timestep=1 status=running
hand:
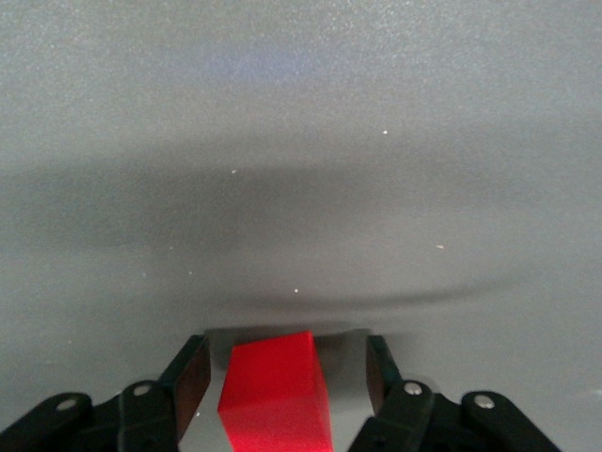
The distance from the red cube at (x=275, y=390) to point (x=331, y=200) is 67 mm.
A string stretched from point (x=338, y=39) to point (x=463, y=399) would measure 115 mm.
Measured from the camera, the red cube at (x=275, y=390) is 119 mm away.
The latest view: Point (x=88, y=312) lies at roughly 139 mm from the camera.
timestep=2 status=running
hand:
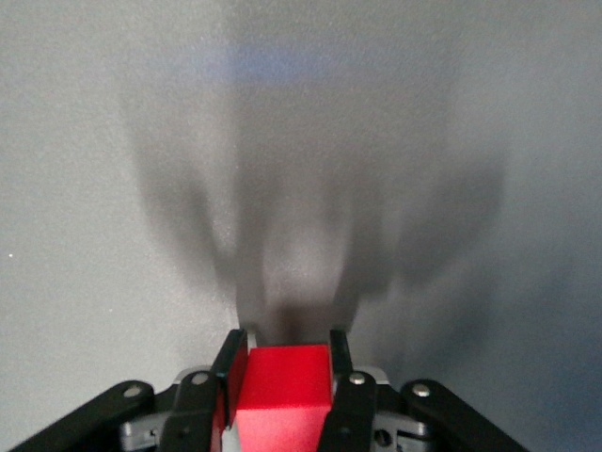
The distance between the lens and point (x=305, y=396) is 130 mm.
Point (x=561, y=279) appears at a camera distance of 160 mm.
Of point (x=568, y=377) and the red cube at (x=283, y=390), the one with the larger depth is point (x=568, y=377).
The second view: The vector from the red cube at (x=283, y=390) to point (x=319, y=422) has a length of 17 mm.
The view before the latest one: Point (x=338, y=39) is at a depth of 114 mm.
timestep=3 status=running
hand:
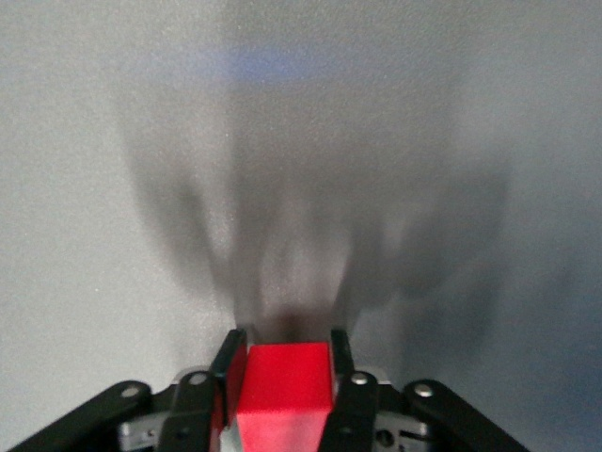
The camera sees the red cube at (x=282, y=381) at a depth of 134 mm.
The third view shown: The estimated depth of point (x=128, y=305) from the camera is 151 mm.
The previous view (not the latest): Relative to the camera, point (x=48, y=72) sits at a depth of 121 mm.
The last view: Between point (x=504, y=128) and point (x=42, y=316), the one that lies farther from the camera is point (x=42, y=316).
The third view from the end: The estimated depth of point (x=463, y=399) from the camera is 104 mm.
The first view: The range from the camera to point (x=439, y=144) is 125 mm.
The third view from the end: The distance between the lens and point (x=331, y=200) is 129 mm.
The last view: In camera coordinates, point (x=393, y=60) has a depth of 121 mm.
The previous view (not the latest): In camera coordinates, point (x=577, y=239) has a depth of 154 mm.
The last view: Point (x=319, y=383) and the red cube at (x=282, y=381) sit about 14 mm from each other.
